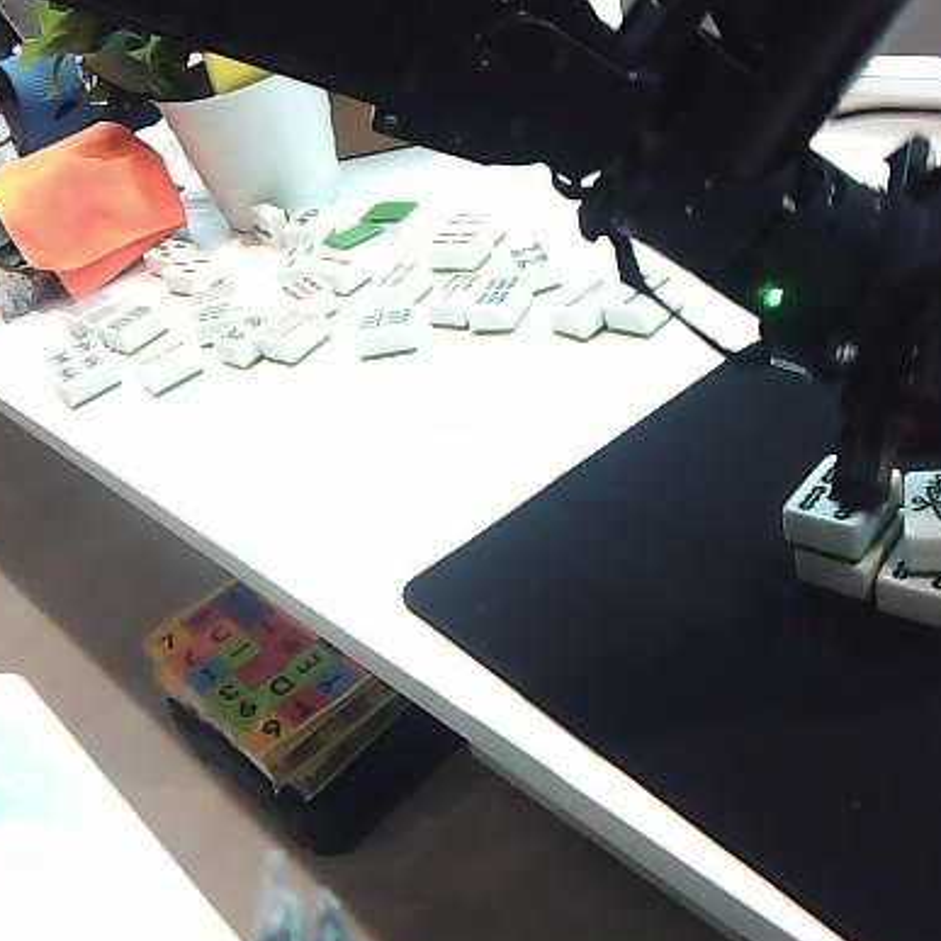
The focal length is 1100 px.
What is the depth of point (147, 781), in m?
1.54
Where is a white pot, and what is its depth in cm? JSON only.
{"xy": [268, 149], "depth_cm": 99.0}
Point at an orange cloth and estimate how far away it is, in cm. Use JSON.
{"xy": [91, 195], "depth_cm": 101.5}
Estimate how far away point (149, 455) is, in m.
0.76
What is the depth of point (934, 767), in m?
0.41
